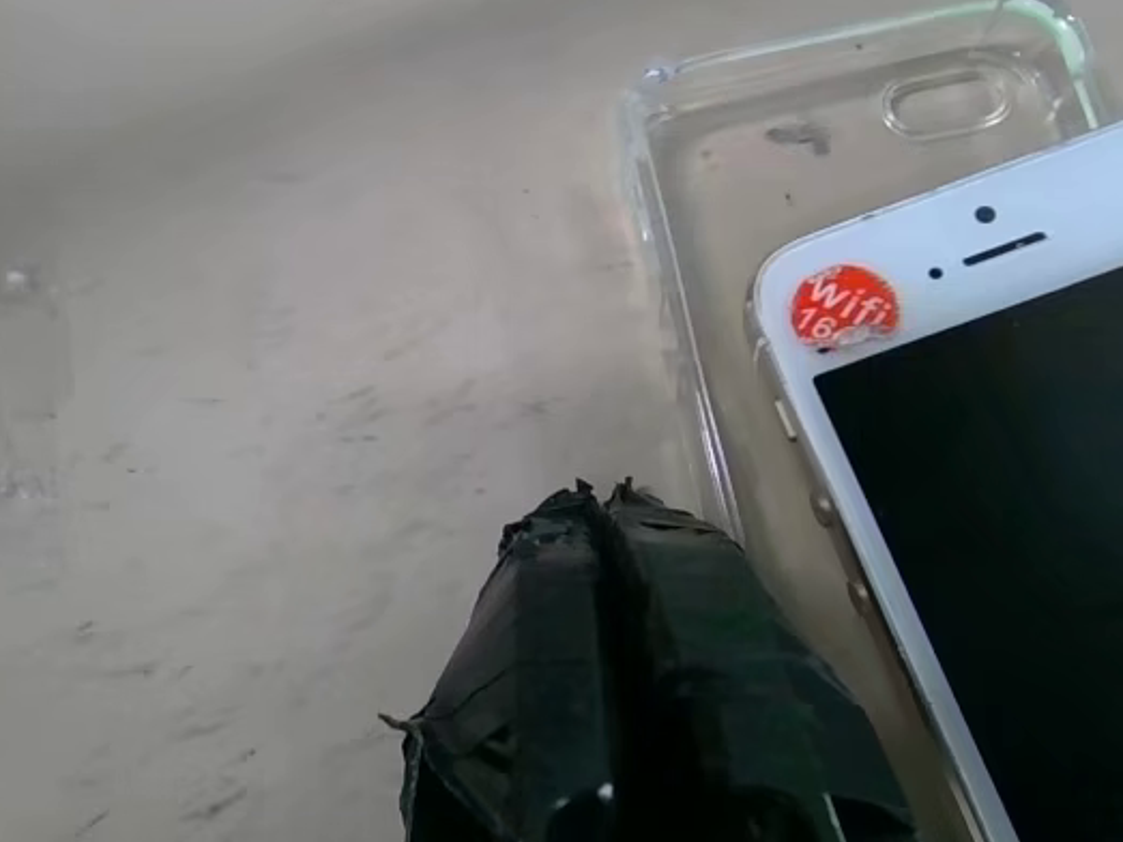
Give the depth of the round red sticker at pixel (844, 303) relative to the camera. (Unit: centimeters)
approximately 10.3 centimeters
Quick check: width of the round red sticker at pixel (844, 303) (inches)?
approximately 0.5 inches
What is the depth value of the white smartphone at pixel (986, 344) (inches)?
approximately 3.9 inches
